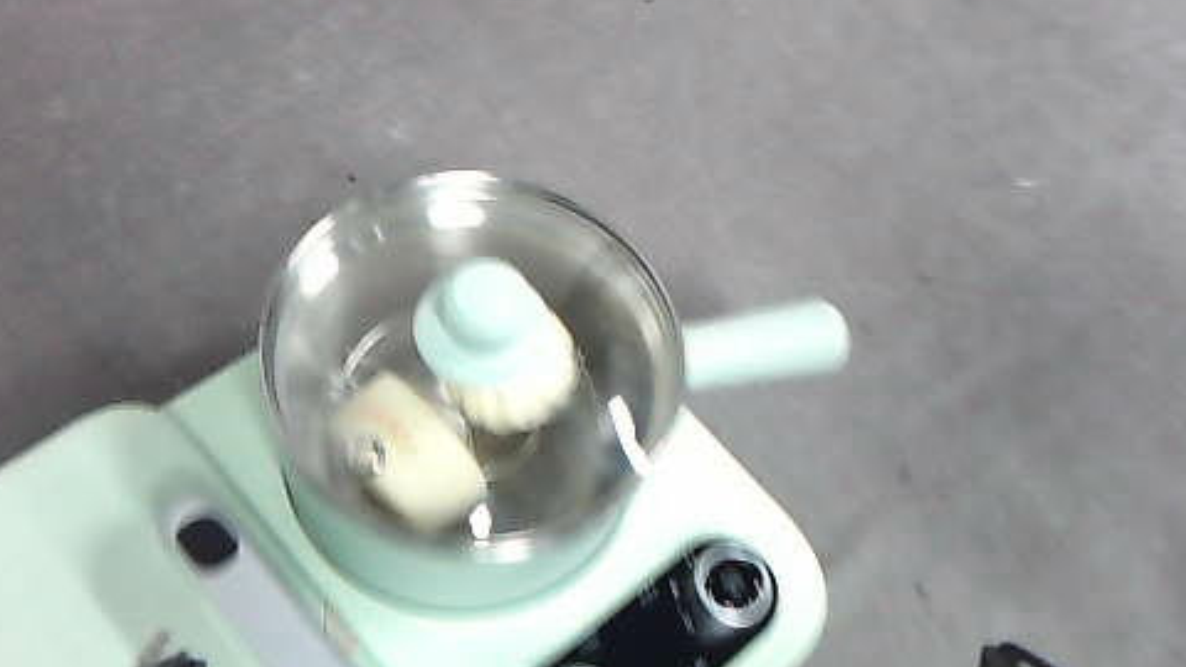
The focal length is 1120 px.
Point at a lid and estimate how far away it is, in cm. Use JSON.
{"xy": [473, 366], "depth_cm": 38.9}
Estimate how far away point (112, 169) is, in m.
0.593
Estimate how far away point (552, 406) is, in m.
0.430
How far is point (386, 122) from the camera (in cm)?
63.4
